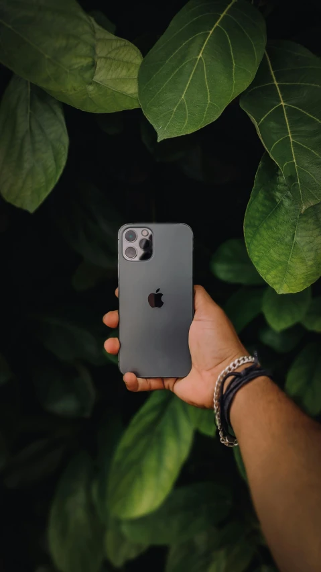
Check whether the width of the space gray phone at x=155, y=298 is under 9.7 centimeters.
yes
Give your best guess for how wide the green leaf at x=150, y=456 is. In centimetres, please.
6.5 centimeters
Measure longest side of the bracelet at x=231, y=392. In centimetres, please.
8.4 centimeters
